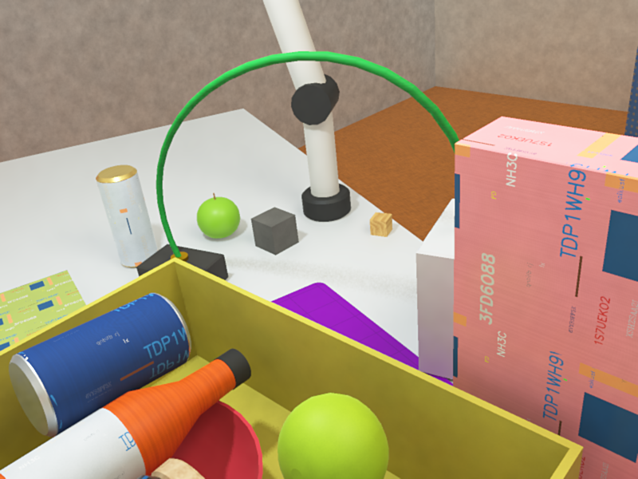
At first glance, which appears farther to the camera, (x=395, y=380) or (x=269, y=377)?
(x=269, y=377)

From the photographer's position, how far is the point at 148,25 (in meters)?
2.692

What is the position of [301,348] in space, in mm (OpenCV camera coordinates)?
(-14, 90, 509)

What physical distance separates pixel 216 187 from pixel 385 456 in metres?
0.754

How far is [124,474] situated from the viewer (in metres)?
0.419

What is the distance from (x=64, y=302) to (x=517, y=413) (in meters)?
0.534

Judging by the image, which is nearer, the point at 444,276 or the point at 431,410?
the point at 431,410

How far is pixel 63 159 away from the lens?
1273mm

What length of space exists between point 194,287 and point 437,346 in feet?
0.783

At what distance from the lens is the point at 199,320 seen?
2.019 ft

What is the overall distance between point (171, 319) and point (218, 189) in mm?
587

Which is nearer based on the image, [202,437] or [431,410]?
[431,410]

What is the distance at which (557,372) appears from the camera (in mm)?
380

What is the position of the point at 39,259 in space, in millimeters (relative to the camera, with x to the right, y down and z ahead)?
(-408, 29, 895)

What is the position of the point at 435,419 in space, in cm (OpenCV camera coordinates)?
(8.2, 12.6, 43.0)

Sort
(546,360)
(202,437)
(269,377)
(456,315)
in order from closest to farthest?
(546,360) → (456,315) → (202,437) → (269,377)

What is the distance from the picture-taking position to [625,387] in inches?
13.80

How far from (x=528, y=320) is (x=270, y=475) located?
257 millimetres

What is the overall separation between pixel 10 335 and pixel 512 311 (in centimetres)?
54.6

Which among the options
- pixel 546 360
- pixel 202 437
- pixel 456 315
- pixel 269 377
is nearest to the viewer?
pixel 546 360

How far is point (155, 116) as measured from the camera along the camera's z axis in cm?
283.6

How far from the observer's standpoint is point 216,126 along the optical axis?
1.365m

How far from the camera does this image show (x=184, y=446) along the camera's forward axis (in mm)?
522
